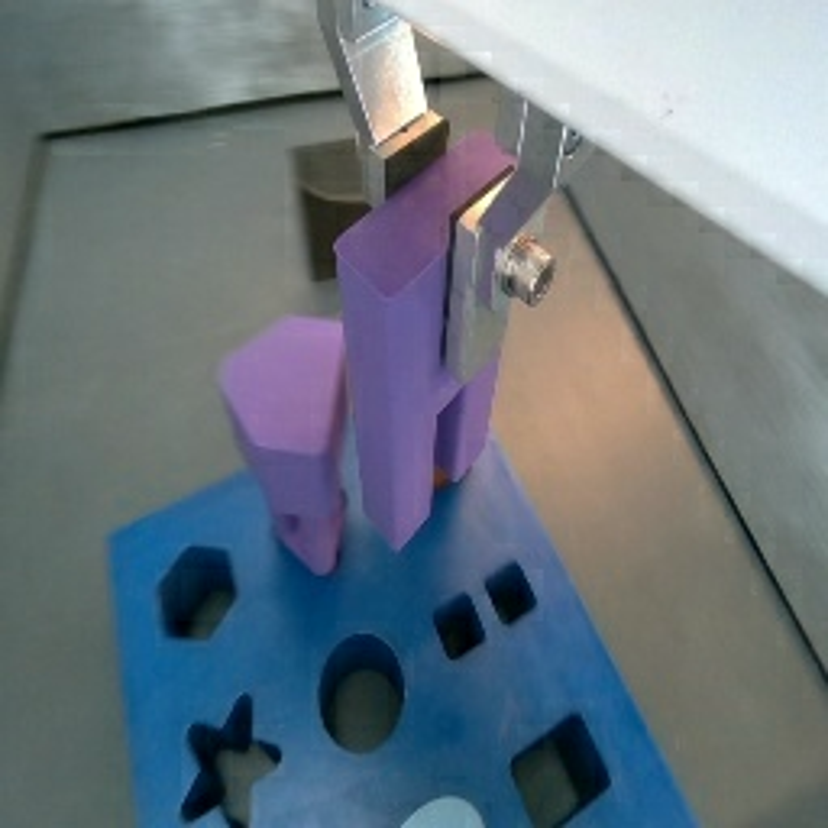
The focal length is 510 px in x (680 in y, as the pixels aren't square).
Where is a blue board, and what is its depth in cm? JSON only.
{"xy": [509, 693], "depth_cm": 25.3}
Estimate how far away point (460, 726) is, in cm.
24.6
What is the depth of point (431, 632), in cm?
26.6
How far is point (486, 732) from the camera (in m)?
0.24
